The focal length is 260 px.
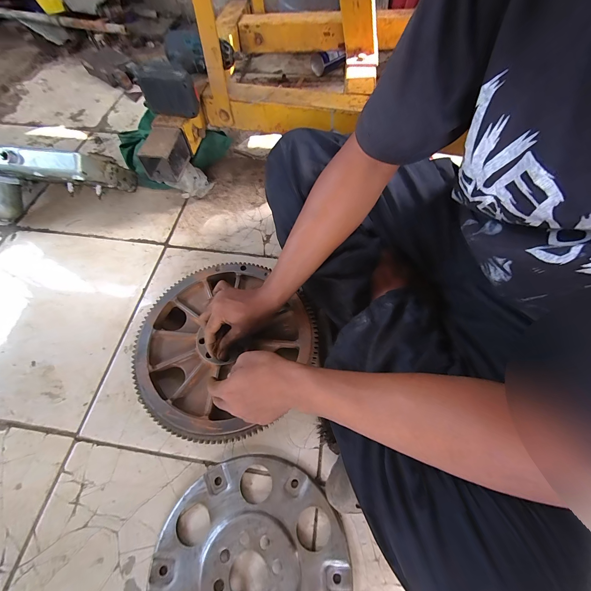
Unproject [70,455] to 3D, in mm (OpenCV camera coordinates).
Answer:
(-361, 256, 421)

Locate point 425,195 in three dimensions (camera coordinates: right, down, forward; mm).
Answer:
(208, -160, 418)

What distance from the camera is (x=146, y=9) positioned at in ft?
3.601

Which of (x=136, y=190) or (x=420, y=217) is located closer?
(x=420, y=217)

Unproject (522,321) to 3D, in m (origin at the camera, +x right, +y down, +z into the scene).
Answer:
(0.300, 0.034, 0.346)

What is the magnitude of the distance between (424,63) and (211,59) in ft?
1.708

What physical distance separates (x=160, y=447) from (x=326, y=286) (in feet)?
1.230

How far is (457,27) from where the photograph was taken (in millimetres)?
198

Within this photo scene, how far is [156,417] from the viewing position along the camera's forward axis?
1.347 feet

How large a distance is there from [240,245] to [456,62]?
1.602 feet

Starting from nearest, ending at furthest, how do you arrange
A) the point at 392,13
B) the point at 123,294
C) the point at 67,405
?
1. the point at 67,405
2. the point at 123,294
3. the point at 392,13

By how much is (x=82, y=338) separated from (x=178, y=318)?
18.6 cm

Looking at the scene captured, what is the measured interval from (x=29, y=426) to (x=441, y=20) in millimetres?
745

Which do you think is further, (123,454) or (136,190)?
(136,190)

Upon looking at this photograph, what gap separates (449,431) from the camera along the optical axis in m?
0.210

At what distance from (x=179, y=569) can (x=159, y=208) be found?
706 mm

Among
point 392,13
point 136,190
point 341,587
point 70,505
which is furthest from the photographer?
point 392,13

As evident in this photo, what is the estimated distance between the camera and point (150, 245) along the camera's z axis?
0.621 meters

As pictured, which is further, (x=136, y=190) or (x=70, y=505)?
(x=136, y=190)

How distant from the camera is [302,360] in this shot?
444 mm

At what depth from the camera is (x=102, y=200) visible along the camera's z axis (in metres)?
0.680

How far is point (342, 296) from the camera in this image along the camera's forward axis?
42.7 centimetres

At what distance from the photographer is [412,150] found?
0.958ft
